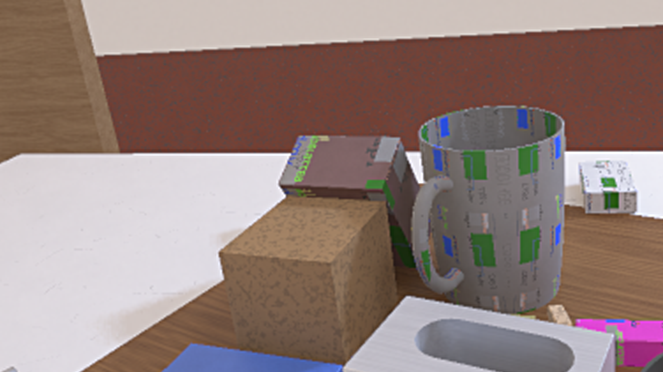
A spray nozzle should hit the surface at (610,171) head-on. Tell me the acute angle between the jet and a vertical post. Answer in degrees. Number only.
0
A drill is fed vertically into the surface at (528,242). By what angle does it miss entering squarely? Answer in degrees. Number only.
87
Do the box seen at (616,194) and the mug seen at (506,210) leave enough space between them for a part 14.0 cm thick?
No
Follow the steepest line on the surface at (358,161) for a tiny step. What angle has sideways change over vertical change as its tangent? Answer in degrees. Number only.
59
